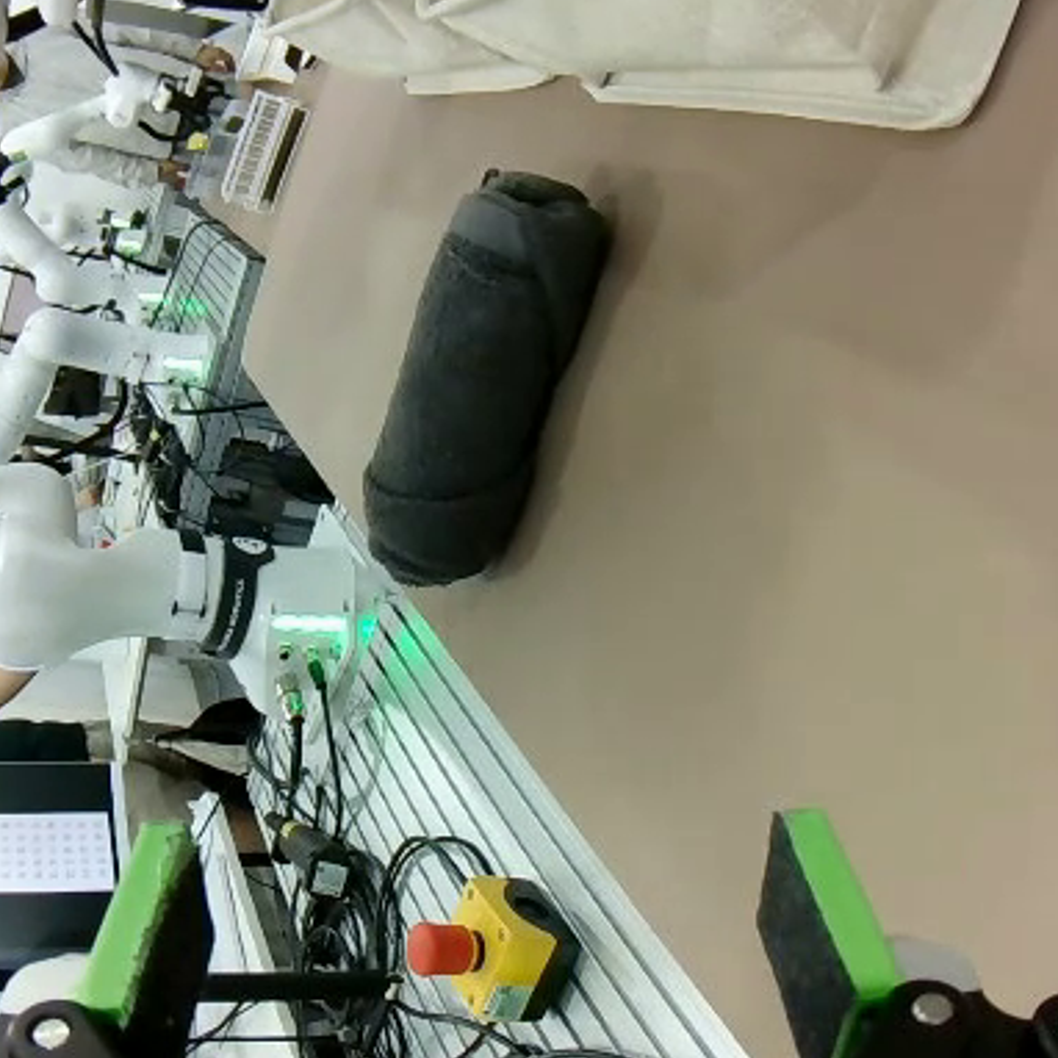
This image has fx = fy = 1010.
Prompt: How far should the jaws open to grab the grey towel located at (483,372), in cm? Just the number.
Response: 7.7

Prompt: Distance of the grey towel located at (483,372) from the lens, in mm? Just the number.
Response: 468

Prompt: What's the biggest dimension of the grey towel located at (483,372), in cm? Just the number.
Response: 21.2

